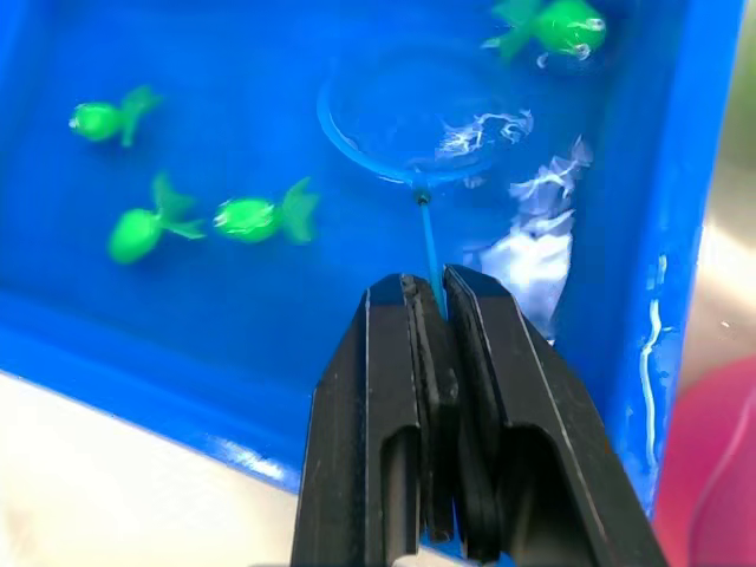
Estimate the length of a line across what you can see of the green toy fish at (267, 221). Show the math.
Physical size ~ 3.0 cm
Edge pixels: (225, 234), (314, 208)
Apparent size = sqrt((314 - 225)**2 + (234 - 208)**2) = 93 px
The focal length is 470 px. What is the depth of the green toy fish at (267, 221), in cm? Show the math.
Distance = focal length * physical size / apparent size = 470 * 3.0 / 93 = 15.2 cm
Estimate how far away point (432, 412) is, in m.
0.061
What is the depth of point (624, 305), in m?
0.095
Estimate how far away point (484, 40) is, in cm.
16.2
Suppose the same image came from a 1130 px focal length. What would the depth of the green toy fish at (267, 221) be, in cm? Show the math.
Distance = focal length * physical size / apparent size = 1130 * 3.0 / 93 = 36.5 cm
